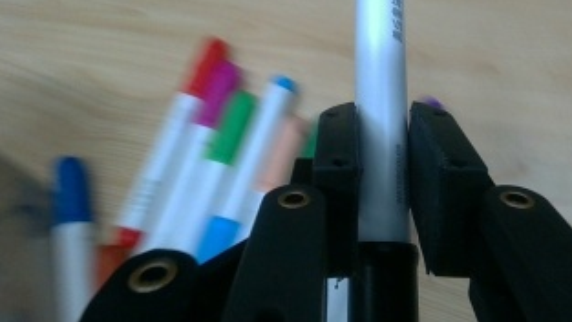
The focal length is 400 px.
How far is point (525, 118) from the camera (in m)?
0.216
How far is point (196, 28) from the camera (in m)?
0.289
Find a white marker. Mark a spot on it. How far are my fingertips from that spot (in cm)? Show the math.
Where the fingertips would meet: at (374, 143), depth ≈ 11.2 cm
White marker: at (379, 50), depth ≈ 11.1 cm
Ahead = object depth − fingertip depth = 11.1 − 11.2 = -0.1 cm
Right of the fingertips ≈ 0.1 cm
Down from the fingertips ≈ -2.6 cm
Straight-line distance = √(ahead² + right² + down²) = √((-0.1)² + 0.1² + (-2.6)²) = 2.6 cm
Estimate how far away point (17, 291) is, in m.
0.211
